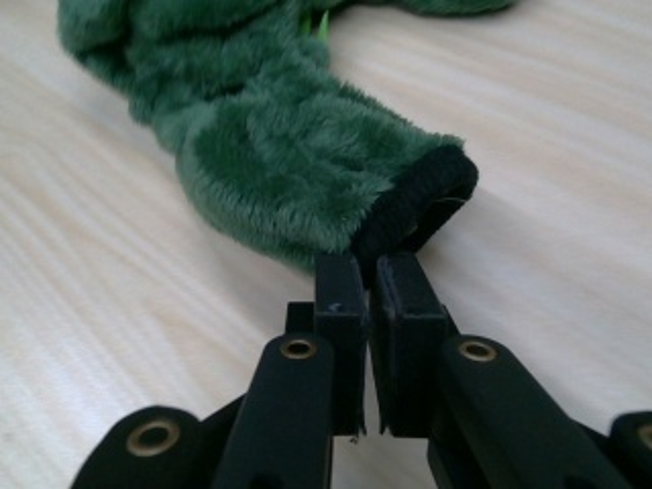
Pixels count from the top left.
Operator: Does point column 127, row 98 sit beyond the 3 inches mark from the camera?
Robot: Yes
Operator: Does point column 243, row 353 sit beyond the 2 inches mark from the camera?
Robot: Yes
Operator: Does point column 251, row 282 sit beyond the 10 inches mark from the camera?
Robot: No
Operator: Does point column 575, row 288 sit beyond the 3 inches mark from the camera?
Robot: Yes
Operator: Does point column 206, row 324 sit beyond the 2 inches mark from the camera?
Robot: Yes
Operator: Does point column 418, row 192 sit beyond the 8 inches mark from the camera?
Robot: No
